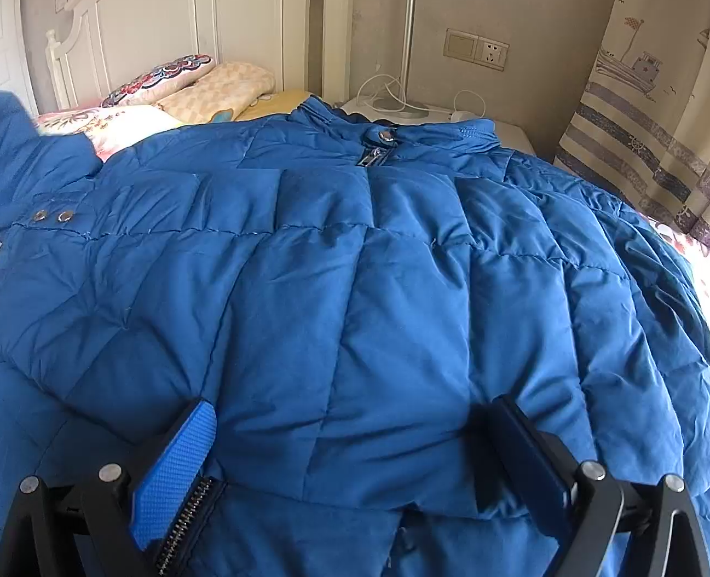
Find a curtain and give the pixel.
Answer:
(654,113)

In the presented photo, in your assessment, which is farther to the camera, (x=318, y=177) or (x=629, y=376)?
(x=318, y=177)

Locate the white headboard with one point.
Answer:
[162,9]

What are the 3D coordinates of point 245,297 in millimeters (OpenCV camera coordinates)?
(-44, 3, 132)

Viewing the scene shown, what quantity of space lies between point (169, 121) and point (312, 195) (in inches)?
14.03

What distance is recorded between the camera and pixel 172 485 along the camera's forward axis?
0.071 metres

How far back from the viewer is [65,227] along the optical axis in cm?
17.4

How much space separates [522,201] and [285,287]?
145 millimetres

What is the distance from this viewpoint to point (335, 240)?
15.1 cm

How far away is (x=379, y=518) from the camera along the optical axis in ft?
0.286

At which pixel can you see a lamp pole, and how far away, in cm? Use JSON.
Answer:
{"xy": [411, 30], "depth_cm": 75.4}

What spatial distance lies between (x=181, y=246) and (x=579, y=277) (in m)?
0.199

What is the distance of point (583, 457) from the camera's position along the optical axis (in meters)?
0.091

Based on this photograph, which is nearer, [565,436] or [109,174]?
[565,436]

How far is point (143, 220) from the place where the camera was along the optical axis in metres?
0.177

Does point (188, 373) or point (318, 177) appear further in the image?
point (318, 177)

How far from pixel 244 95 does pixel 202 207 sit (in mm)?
831

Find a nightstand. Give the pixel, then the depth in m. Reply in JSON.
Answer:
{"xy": [518, 137], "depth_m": 0.798}

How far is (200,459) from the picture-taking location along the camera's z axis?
0.090m

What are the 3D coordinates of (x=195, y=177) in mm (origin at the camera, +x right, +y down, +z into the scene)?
(-109, -77, 207)

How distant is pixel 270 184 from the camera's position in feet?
0.629

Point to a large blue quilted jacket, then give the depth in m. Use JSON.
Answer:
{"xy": [353, 288], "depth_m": 0.133}
